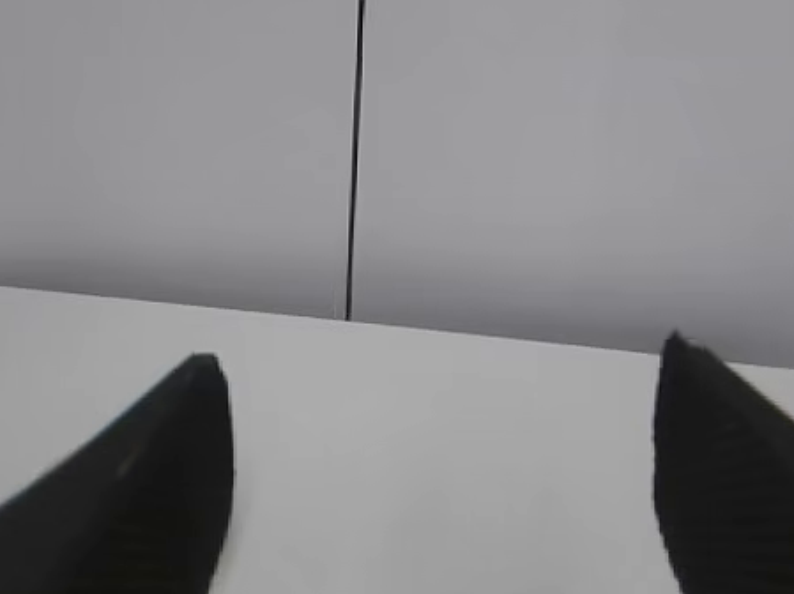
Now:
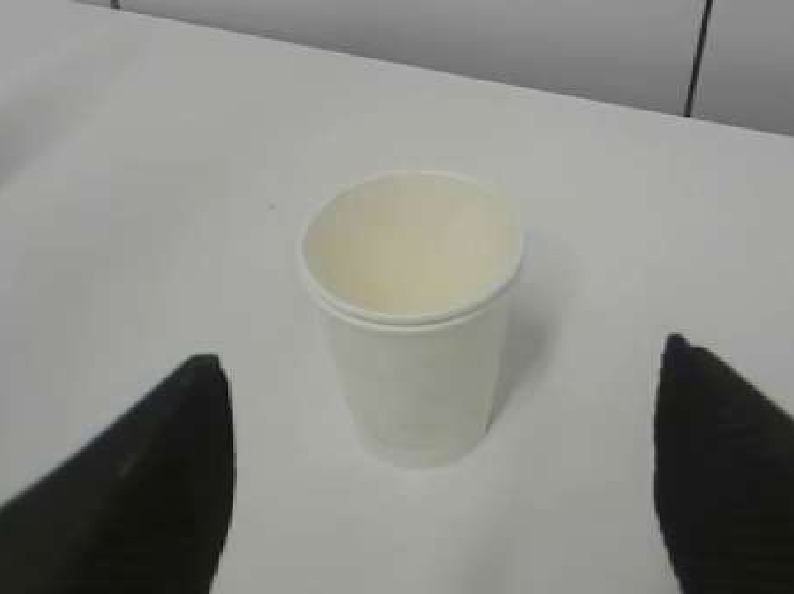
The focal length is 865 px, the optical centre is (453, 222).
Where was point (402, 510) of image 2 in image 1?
out of view
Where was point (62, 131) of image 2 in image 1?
out of view
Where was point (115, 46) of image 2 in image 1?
out of view
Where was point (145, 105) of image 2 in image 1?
out of view
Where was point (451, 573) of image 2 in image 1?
out of view
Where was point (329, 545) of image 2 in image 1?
out of view
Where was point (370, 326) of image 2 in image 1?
hidden
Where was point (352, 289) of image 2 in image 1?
hidden
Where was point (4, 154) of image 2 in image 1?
out of view
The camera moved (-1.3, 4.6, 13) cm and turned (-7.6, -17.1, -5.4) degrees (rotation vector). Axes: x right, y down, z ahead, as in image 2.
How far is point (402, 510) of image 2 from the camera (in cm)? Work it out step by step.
In image 1: out of view, so can't triangulate
Depth: about 29.4 cm
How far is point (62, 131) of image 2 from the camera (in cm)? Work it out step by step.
In image 1: out of view, so can't triangulate
Depth: about 49.1 cm
